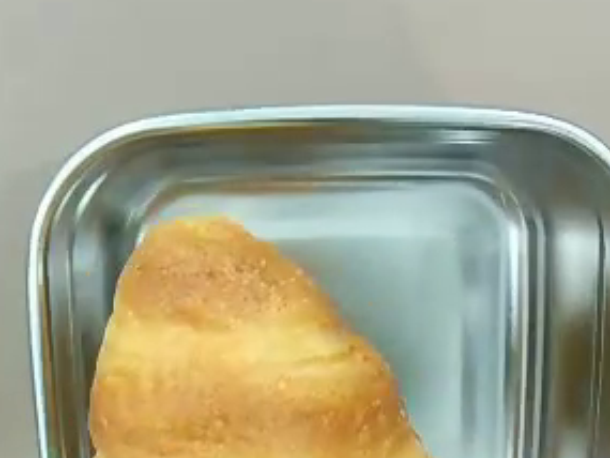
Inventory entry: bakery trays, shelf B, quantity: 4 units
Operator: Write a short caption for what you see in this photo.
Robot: A golden-brown piece of bread rests in a shiny metal container.
Operator: how far is the spot at (x=386, y=328) from the steel container at pixel (x=557, y=332) in real life
(Unit: meters) Roughly is fine. Leave out the unit.
Robot: 0.05
Operator: How far is the spot at (x=416, y=46) from me, looking through this camera, in meters? Roughly is fine. Leave out the unit.
Robot: 0.20
Operator: depth from camera for the spot at (x=307, y=238)
(Unit: meters) Roughly is fine. Leave out the unit.
Robot: 0.20
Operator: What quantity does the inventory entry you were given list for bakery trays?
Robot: The entry lists 4 units.
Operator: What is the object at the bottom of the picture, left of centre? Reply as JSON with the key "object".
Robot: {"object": "bread"}
Operator: So is the steel container at pixel (x=557, y=332) further from the camera than 0.1 metres, would you say?
Robot: Yep.
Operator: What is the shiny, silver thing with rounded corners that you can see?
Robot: It is a metal container.
